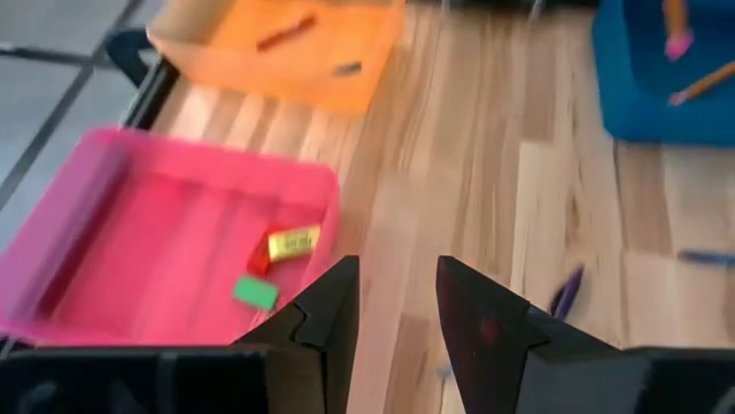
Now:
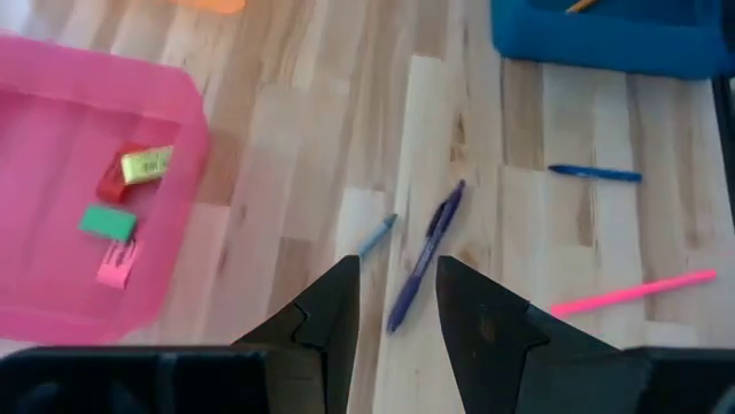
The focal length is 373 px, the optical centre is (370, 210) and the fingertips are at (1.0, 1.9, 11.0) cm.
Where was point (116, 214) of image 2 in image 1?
[262, 285]
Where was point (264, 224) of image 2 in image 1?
[387, 300]
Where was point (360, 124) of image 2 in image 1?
[473, 208]
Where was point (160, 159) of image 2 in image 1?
[299, 238]
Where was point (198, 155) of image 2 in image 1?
[330, 236]
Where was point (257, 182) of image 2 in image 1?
[380, 260]
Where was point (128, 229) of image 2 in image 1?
[272, 299]
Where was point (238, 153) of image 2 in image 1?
[362, 233]
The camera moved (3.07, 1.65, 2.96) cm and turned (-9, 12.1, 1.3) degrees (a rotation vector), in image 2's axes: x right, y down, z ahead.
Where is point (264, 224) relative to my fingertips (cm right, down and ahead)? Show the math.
Match in image 1: (387, 300)
Lens distortion: small
With the camera's turn undone = (387, 300) rotated by (9, -12.1, -1.3) degrees = (309, 241)
Shift in x = 309 - 264 = 45 px
Pixels from centre = 309 - 370 = -61 px
Depth = (focal length * move right - pixels from centre * move ahead) / shift = (373 * 3.07 - (-61) * 2.96) / 45 = (1145.11 - (-180.56)) / 45 = 1325.67 / 45 = 29.5 cm
Right of the camera = (x - centre x) * depth / focal length = (264 - 370) * 29.5 / 373 = -8.4 cm
Down from the camera = (y - centre y) * depth / focal length = (224 - 210) * 29.5 / 373 = 1.1 cm
Offset = (right, down, depth) - fingertips = (-8.4, 1.1, 29.5) - (1.0, 1.9, 11.0) = (-9.4, -0.8, 18.5) cm
Between the fingers? no
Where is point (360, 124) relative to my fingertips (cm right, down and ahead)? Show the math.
Match in image 1: (473, 208)
Lens distortion: small
With the camera's turn undone = (473, 208) rotated by (9, -12.1, -1.3) degrees = (392, 148)
Shift in x = 392 - 360 = 32 px
Pixels from centre = 392 - 370 = 22 px
Depth = (focal length * move right - pixels from centre * move ahead) / shift = (373 * 3.07 - 22 * 2.96) / 32 = (1145.11 - 65.12) / 32 = 1079.99 / 32 = 33.7 cm
Right of the camera = (x - centre x) * depth / focal length = (360 - 370) * 33.7 / 373 = -0.9 cm
Down from the camera = (y - centre y) * depth / focal length = (124 - 210) * 33.7 / 373 = -7.8 cm
Offset = (right, down, depth) - fingertips = (-0.9, -7.8, 33.7) - (1.0, 1.9, 11.0) = (-1.9, -9.7, 22.7) cm
Between the fingers? no
